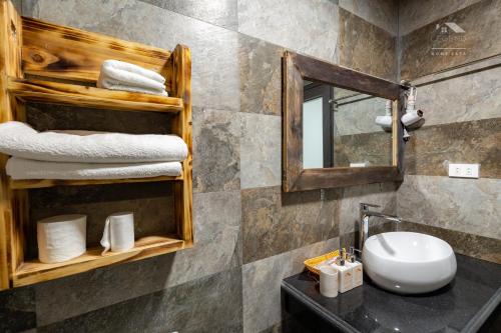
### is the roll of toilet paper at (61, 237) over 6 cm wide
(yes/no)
Yes.

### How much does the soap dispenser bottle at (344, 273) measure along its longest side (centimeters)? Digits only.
15.3

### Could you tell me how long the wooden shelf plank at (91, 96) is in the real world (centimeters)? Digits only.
40.1

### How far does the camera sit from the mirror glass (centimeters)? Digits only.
129.4

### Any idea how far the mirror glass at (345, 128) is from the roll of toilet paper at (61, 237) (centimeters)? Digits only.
116.6

